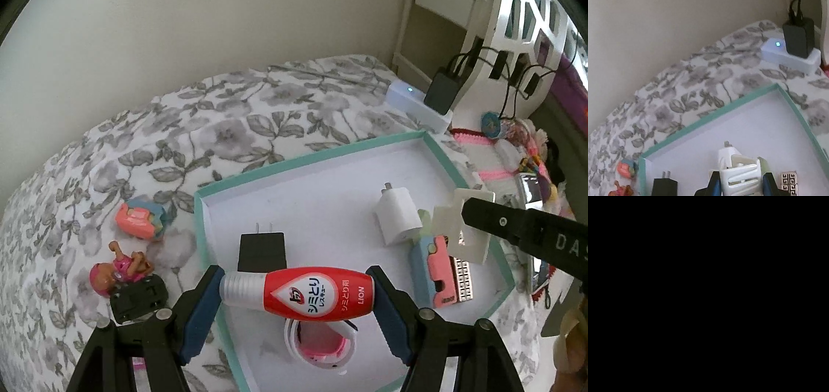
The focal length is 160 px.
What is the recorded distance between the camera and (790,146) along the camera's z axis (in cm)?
18.9

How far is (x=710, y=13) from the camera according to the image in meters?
0.446

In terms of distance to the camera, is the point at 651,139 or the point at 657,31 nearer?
the point at 651,139

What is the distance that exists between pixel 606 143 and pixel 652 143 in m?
0.296

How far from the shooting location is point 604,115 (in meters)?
0.634

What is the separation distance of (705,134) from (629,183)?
23.3 cm

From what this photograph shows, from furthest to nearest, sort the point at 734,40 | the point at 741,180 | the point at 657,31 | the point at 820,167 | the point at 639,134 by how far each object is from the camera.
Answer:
the point at 657,31 > the point at 734,40 > the point at 639,134 > the point at 820,167 > the point at 741,180

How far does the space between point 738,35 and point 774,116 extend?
0.942 feet

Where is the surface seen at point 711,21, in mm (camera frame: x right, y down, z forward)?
(-1, -240, 464)

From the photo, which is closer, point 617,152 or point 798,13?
point 798,13

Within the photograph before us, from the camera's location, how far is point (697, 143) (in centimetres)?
26.9

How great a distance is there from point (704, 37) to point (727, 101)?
0.289m

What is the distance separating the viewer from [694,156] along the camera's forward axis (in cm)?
25.7

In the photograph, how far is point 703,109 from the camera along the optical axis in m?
0.316

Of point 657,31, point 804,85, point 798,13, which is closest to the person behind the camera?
point 798,13

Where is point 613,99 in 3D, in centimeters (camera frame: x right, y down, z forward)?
(-40.0, -1.8, 59.2)

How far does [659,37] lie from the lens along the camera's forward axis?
1.570ft

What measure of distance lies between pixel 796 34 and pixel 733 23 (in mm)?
301

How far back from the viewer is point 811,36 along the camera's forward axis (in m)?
0.209

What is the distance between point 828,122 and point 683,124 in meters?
0.261

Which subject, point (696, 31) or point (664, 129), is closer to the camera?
point (664, 129)

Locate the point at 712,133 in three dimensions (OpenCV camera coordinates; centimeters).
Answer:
(0.6, 5.9, 26.5)

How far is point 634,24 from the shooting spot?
435 mm
